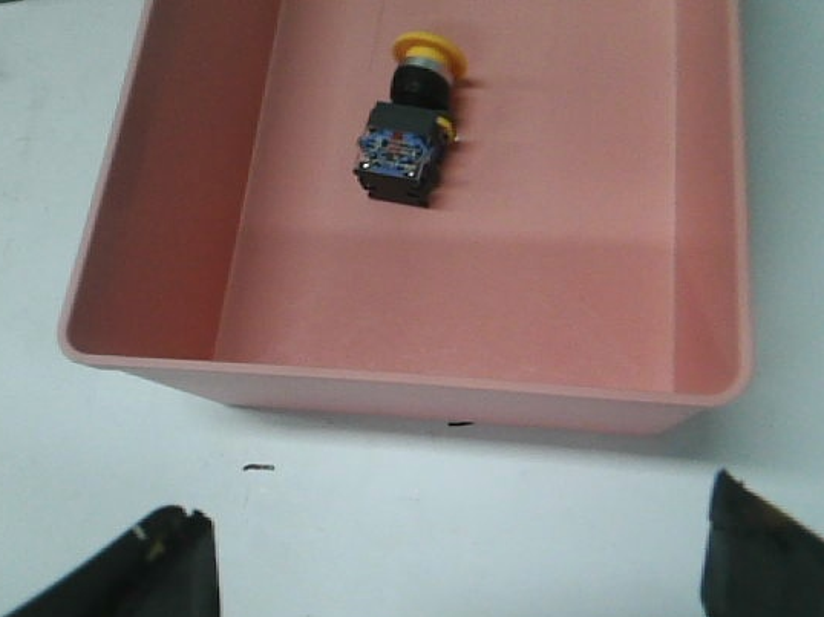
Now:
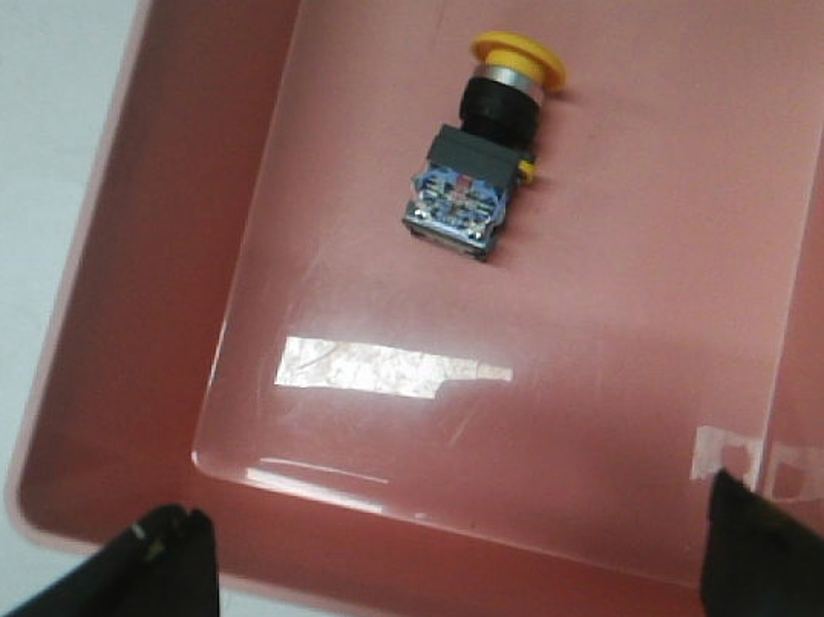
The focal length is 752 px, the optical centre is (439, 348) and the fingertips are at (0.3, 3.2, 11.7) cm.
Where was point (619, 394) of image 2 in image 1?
[549, 286]
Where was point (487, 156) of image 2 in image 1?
[412, 117]
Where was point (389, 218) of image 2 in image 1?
[350, 186]
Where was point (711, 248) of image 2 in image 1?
[605, 173]
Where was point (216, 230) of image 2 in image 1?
[216, 203]
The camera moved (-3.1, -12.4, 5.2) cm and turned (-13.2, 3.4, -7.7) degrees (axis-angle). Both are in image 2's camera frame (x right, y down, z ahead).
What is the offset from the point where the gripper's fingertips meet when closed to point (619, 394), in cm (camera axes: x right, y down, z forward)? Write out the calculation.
Same point in image 1: (549, 286)
Lens distortion: small
Without the rotation = (549, 286) rotated by (13.2, -3.4, 7.7) degrees = (527, 120)
Disparity in y = 120 - 394 = -274 px
Pixels from centre = 120 - 348 = -228 px
Depth = (focal length · move down - pixels from centre · move ahead) / disparity = (752 · (-12.4) - (-228) · 5.2) / (-274) = (-9324.8 - (-1185.6)) / (-274) = -8139.2 / (-274) = 29.7 cm
Right of the camera = (x - centre x) · depth / focal length = (619 - 439) · 29.7 / 752 = 7.1 cm
Down from the camera = (y - centre y) · depth / focal length = (394 - 348) · 29.7 / 752 = 1.8 cm
Offset = (right, down, depth) - fingertips = (7.1, 1.8, 29.7) - (0.3, 3.2, 11.7) = (6.8, -1.4, 18.0) cm
Would closing now pinch that exact spot? no
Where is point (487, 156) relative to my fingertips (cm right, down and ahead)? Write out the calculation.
Same point in image 1: (412, 117)
Lens distortion: small
Without the rotation = (412, 117) rotated by (13.2, -3.4, 7.7) degrees = (409, -97)
Disparity in y = -97 - 156 = -253 px
Pixels from centre = -97 - 348 = -445 px
Depth = (focal length · move down - pixels from centre · move ahead) / disparity = (752 · (-12.4) - (-445) · 5.2) / (-253) = (-9324.8 - (-2314)) / (-253) = -7010.8 / (-253) = 27.7 cm
Right of the camera = (x - centre x) · depth / focal length = (487 - 439) · 27.7 / 752 = 1.8 cm
Down from the camera = (y - centre y) · depth / focal length = (156 - 348) · 27.7 / 752 = -7.1 cm
Offset = (right, down, depth) - fingertips = (1.8, -7.1, 27.7) - (0.3, 3.2, 11.7) = (1.5, -10.3, 16.0) cm
Would closing now pinch that exact spot? no
